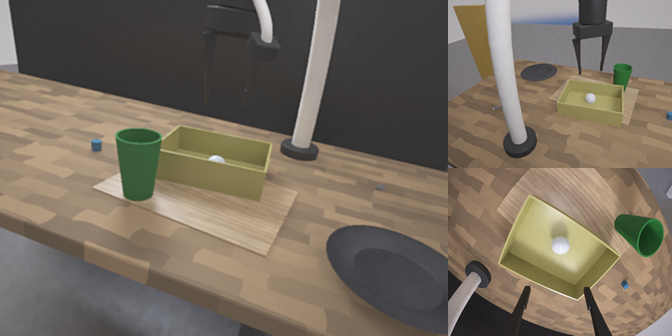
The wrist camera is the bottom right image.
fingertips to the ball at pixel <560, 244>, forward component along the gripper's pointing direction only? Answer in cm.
9.3 centimetres.
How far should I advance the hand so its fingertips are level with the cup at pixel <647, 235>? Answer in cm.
7.1 centimetres.
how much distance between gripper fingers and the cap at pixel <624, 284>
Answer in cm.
26.3 centimetres.
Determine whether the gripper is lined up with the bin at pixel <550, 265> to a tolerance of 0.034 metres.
Nope.
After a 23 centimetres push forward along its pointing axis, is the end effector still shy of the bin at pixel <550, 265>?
Nope.
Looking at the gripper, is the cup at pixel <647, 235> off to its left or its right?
Right.
